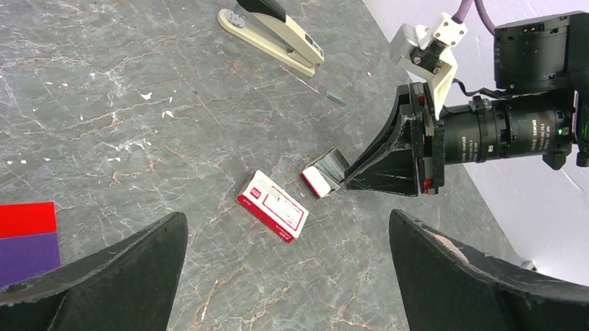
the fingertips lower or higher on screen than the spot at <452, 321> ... higher
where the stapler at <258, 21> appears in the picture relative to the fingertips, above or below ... above
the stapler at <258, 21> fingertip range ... 40.2 centimetres
